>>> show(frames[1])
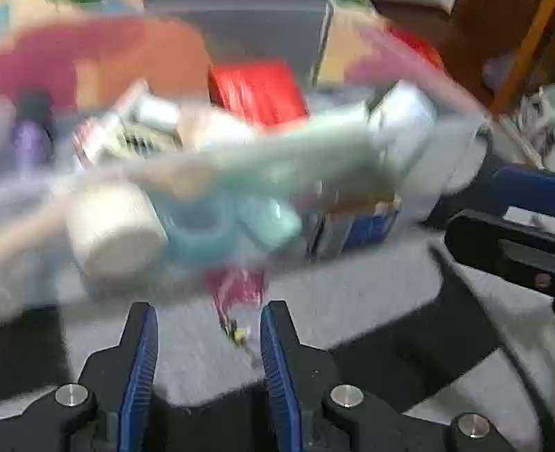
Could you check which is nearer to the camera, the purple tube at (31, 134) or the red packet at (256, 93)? Looking at the purple tube at (31, 134) and the red packet at (256, 93), the camera sits closer to the purple tube.
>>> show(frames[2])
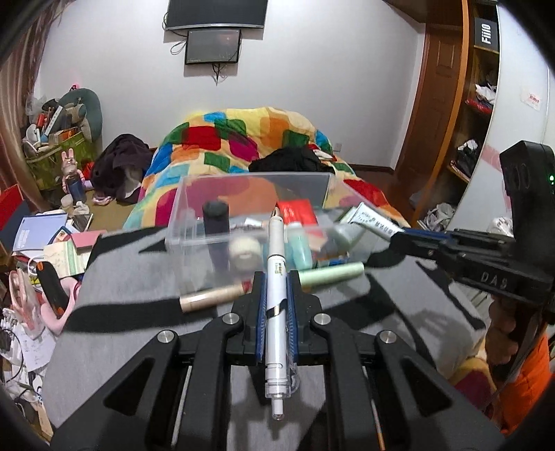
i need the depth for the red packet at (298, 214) The red packet at (298, 214) sits 13.0 inches from the camera.
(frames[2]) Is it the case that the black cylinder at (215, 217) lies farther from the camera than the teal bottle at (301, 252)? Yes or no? No
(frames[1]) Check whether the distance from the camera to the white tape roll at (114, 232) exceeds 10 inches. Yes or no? No
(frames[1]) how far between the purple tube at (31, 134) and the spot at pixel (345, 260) In the real scene, the purple tube at (31, 134) and the spot at pixel (345, 260) are separated by 7.1 inches, point to point.
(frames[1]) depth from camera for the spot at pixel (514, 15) Looking through the camera, the spot at pixel (514, 15) is about 67.6 inches away.
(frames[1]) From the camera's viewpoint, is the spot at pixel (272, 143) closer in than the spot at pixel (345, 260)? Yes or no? Yes
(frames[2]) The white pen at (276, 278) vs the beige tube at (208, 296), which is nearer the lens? Between the white pen at (276, 278) and the beige tube at (208, 296), the one closer to the camera is the white pen.
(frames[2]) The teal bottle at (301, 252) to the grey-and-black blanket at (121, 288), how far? In the real scene, the teal bottle at (301, 252) and the grey-and-black blanket at (121, 288) are separated by 8.4 inches, point to point.
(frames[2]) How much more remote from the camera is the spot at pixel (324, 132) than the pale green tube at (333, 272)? The range offset of the spot at pixel (324, 132) beyond the pale green tube at (333, 272) is 64.1 inches.
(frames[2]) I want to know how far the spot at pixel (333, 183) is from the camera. The spot at pixel (333, 183) sits 14.1 inches from the camera.
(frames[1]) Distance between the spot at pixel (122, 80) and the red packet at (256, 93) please The Euclidean distance from the spot at pixel (122, 80) to the red packet at (256, 93) measures 3.5 inches.
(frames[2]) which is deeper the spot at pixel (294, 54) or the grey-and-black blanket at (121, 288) For the spot at pixel (294, 54) versus the grey-and-black blanket at (121, 288), the deeper object is the spot at pixel (294, 54).
